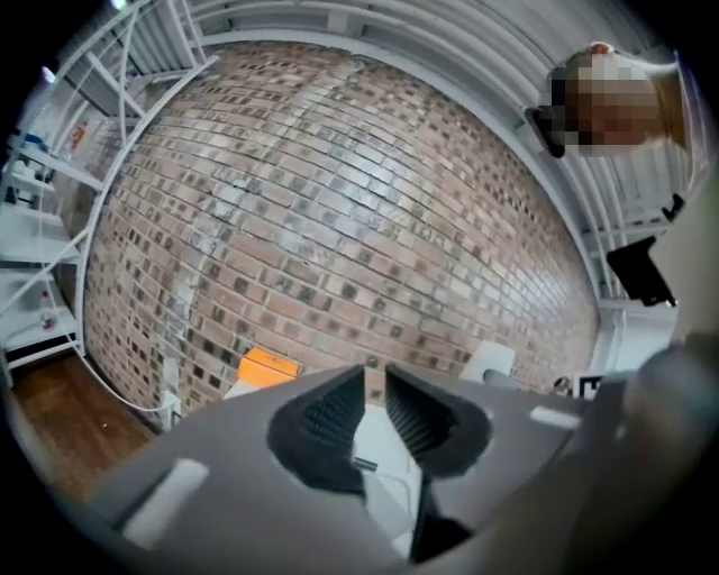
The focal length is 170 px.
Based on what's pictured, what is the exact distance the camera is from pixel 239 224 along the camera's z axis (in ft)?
1.44

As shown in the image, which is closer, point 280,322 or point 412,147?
point 280,322

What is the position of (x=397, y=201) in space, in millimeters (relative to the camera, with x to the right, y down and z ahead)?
(107, -291, 547)

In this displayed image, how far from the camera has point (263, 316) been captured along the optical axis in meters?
0.46

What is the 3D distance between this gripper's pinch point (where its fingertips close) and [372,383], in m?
0.52

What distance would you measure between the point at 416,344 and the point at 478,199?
0.68 metres

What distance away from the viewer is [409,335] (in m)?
0.56

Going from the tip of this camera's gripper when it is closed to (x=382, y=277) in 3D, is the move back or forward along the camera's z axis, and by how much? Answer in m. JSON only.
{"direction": "forward", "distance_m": 0.430}

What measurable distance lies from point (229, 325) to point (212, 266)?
19.2cm

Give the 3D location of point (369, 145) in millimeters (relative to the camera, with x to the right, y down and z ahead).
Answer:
(10, -519, 521)

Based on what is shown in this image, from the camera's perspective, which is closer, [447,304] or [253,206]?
[253,206]

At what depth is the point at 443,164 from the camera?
23.24 inches

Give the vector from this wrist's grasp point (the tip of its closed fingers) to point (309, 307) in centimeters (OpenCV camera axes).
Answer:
(-18.0, 1.3, 38.4)

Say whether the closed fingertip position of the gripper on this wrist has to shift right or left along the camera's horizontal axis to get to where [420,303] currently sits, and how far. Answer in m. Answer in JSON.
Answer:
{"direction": "right", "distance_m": 0.181}

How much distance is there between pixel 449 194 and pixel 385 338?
0.61 m

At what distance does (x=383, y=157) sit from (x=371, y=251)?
0.36 meters

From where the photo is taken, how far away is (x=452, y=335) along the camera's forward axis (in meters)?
0.60

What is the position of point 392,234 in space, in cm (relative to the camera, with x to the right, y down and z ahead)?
(8.7, -17.1, 54.5)

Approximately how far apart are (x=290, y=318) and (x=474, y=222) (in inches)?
31.30

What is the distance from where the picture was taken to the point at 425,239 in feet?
1.88

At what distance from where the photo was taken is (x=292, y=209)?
1.558ft

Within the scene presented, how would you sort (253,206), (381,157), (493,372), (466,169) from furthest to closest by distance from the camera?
(466,169)
(381,157)
(253,206)
(493,372)

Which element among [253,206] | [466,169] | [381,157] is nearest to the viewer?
[253,206]

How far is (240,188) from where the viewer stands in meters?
0.43

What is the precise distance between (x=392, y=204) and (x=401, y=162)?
194mm

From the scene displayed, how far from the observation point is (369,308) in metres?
0.53
